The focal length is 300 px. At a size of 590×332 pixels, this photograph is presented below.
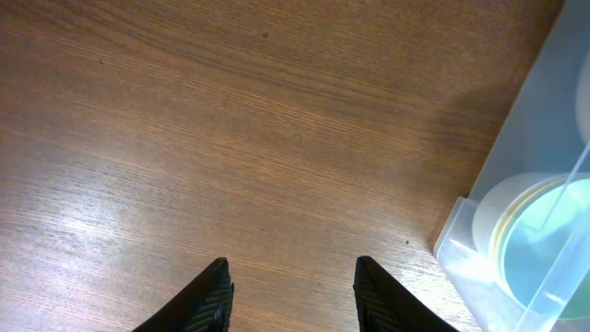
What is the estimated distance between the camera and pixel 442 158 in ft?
0.924

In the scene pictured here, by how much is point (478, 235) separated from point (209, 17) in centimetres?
31.3

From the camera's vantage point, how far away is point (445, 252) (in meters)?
0.303

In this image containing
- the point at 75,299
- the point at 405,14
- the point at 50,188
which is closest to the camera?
the point at 405,14

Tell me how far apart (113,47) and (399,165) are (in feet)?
0.904

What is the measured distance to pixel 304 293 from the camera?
1.026ft

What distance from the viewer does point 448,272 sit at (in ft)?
1.013

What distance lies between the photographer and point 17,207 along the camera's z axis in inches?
11.29

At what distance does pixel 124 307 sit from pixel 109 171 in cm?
14.8

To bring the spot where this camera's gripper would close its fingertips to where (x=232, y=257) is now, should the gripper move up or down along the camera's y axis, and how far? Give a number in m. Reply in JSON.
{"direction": "down", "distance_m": 0.058}

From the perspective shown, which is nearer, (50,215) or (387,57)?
(387,57)

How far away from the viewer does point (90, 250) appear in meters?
0.298

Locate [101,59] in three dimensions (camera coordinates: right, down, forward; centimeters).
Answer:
(-16.9, -9.3, 25.7)

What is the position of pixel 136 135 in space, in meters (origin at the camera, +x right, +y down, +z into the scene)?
(-0.146, -0.029, 0.273)

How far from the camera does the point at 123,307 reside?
1.029 ft

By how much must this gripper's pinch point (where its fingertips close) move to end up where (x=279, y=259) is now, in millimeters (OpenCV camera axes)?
(-16, 60, 208)

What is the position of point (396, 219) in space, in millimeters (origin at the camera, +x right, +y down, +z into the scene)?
(100, 52, 295)

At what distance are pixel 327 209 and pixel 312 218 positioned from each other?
17 millimetres

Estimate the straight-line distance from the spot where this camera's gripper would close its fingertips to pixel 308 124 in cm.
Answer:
19.2

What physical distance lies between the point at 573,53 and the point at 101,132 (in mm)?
416

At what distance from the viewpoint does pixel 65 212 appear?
289 millimetres

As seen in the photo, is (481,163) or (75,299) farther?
(75,299)

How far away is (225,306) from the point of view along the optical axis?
0.298 feet

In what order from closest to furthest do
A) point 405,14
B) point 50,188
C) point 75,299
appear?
point 405,14 < point 50,188 < point 75,299

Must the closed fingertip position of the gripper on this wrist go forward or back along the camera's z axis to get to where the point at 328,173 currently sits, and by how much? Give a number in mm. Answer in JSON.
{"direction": "forward", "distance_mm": 188}

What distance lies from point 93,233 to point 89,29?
7.49 inches
